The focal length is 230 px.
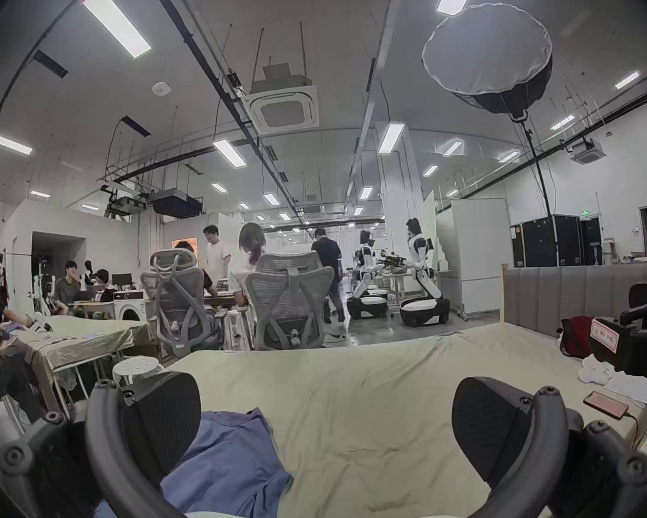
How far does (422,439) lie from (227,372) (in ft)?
2.85

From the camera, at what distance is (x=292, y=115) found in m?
3.06

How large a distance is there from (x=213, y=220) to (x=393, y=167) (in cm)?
578.9

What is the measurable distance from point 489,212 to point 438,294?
153.1 centimetres

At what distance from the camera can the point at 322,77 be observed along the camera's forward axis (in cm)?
413.0

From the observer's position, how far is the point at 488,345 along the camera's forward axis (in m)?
0.89

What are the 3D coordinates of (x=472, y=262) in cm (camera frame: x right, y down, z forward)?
(219.7, 3.5, 296.8)

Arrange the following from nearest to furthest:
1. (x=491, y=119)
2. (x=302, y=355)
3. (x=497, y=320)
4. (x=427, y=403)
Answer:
1. (x=427, y=403)
2. (x=302, y=355)
3. (x=497, y=320)
4. (x=491, y=119)

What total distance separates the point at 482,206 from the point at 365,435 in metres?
3.60

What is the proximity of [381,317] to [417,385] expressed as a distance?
325.1cm

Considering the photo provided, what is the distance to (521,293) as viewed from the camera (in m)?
1.01

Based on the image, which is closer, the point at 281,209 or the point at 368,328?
the point at 368,328

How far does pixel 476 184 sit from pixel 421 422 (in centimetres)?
977.3

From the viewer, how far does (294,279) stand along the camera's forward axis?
1219mm

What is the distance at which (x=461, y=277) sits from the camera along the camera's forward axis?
9.873 ft

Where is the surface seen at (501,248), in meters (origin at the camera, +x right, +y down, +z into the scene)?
(2.715, -0.183, 2.867)

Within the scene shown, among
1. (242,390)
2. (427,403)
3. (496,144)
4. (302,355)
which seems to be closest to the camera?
(427,403)

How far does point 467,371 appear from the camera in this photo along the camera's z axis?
2.343ft

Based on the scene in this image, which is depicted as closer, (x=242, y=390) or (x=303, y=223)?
(x=242, y=390)

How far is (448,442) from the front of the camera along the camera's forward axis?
1.262 feet

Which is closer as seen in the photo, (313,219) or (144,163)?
(144,163)

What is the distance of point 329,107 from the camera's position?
527.8 centimetres

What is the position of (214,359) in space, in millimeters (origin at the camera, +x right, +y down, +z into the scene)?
(-592, 540, 1090)
